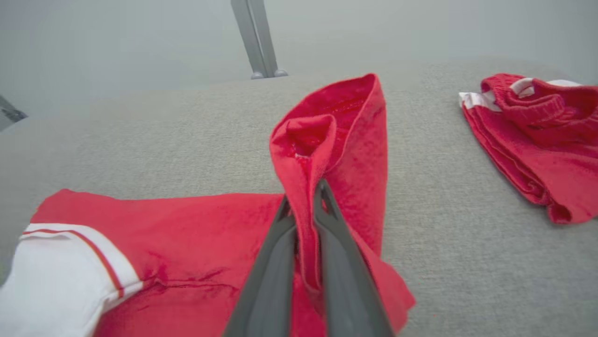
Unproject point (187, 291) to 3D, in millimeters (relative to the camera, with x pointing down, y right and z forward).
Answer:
(91, -81, 166)

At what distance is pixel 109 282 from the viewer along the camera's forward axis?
0.517 ft

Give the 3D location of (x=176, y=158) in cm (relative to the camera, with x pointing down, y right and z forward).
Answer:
(-1.0, -14.2, 26.8)

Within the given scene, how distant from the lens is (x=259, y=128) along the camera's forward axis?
283mm

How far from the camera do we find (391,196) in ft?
0.664

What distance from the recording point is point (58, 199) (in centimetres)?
22.6

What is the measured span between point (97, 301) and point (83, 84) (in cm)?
90.5

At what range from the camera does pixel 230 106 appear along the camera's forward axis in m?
0.328

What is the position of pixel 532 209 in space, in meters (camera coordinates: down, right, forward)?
(0.035, 0.191, 0.180)

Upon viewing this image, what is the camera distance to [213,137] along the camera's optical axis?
0.933 ft

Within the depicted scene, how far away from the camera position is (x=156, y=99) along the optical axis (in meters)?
0.381

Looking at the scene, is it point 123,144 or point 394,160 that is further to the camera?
point 123,144

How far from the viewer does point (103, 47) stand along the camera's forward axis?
642 millimetres

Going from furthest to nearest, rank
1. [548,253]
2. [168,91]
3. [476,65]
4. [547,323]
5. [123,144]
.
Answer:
[168,91]
[476,65]
[123,144]
[548,253]
[547,323]

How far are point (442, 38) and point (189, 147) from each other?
646 millimetres

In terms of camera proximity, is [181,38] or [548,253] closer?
[548,253]

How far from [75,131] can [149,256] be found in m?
0.320

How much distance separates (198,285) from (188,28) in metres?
0.652

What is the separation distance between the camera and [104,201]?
8.59 inches

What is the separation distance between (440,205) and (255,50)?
60.7cm

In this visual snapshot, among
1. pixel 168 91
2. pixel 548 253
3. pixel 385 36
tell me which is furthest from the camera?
pixel 385 36

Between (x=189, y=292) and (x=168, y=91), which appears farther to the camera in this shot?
(x=168, y=91)

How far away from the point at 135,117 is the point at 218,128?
0.159 metres
